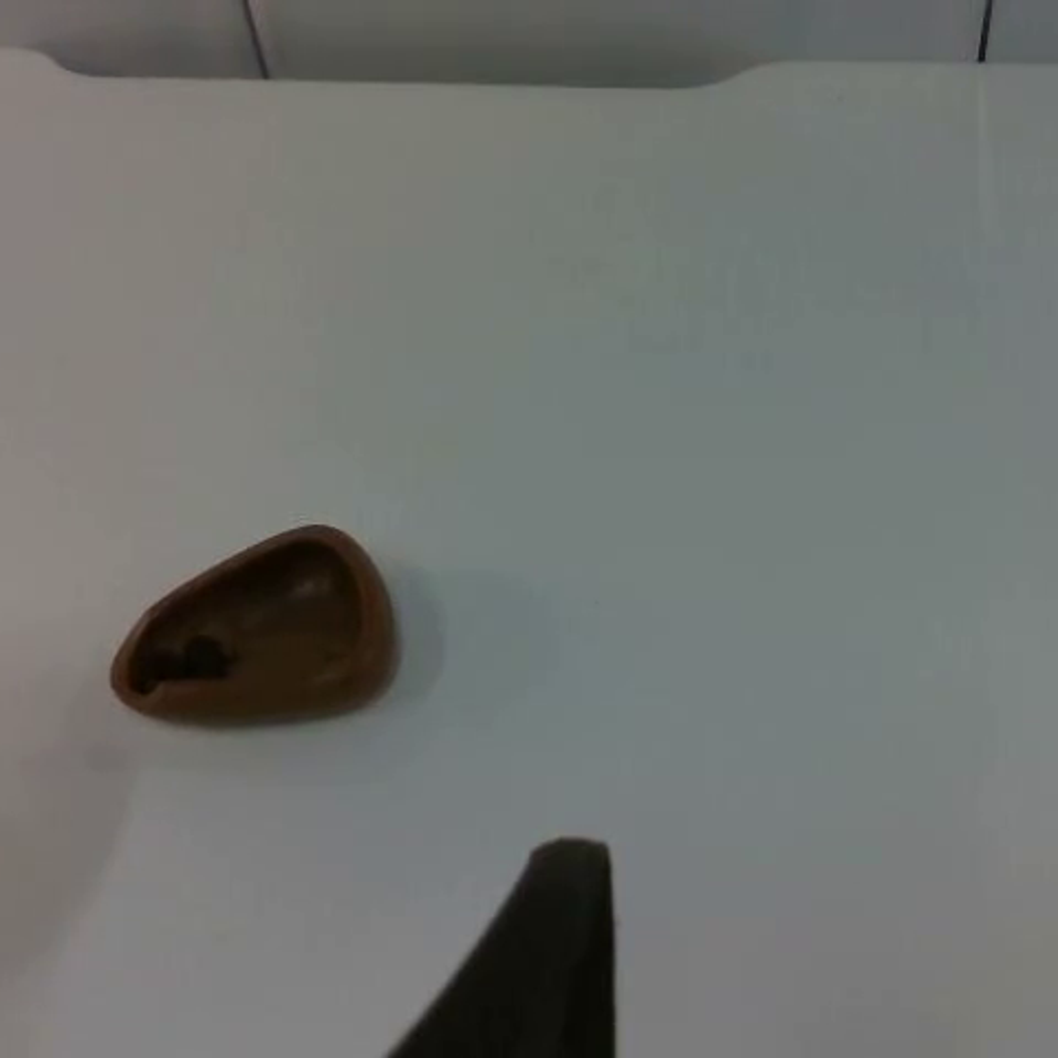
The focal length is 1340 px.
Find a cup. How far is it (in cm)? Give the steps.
Pixel: (258, 629)
Endpoints: (112, 690), (390, 597)
Size in the image = √((390 − 112)² + (690 − 597)²) = 293 px
Actual size ≈ 9.5 cm
Depth = focal length × actual size ÷ size in the image = 1340 × 9.5 ÷ 293 = 43.4 cm
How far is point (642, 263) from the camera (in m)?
0.620
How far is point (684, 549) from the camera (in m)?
0.506
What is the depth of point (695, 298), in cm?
60.1
